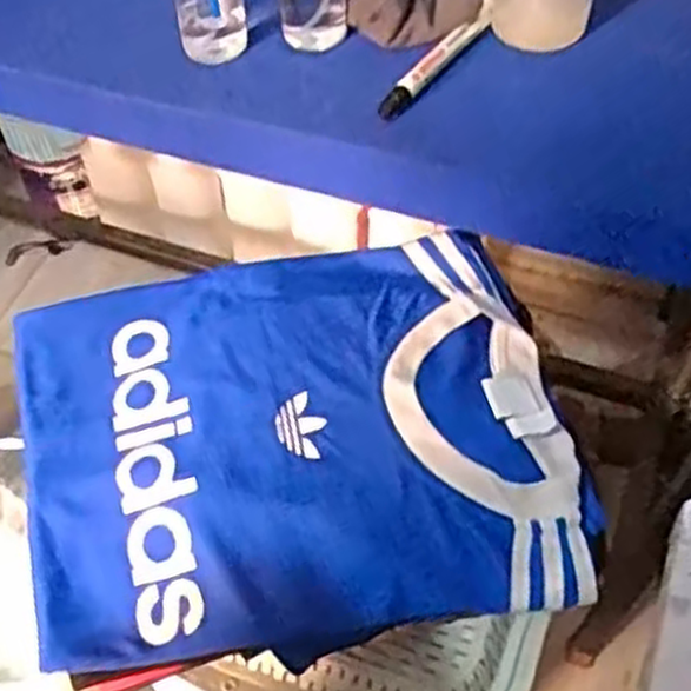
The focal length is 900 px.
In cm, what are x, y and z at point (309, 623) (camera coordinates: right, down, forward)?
(-2.3, 17.4, 55.9)

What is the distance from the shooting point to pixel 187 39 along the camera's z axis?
70.3 centimetres

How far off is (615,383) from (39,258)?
1030mm

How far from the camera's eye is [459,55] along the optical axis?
69.6cm

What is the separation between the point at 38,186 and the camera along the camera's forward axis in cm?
161.6

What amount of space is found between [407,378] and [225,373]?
0.128m

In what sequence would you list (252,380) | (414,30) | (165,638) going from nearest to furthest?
(165,638) → (252,380) → (414,30)

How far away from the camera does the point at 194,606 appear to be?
557 mm

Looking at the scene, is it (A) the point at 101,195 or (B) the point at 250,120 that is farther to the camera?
(A) the point at 101,195

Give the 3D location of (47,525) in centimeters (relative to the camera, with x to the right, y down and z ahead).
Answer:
(-19.7, 11.9, 58.3)

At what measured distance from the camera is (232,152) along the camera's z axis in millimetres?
708

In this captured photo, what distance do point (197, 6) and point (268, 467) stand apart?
356 millimetres

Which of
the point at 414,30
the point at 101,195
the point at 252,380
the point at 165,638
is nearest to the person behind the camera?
the point at 165,638

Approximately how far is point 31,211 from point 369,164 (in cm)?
111.0

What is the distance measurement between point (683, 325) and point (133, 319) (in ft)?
2.691

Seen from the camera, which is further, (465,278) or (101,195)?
(101,195)

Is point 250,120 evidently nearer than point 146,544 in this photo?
No

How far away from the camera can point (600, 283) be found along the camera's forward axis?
158.6 centimetres

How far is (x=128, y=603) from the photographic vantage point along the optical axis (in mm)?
561

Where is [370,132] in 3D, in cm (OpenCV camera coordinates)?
(1.7, -15.2, 65.1)

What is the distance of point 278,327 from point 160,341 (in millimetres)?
88

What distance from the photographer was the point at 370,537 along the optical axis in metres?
0.570

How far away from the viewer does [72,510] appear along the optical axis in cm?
58.7
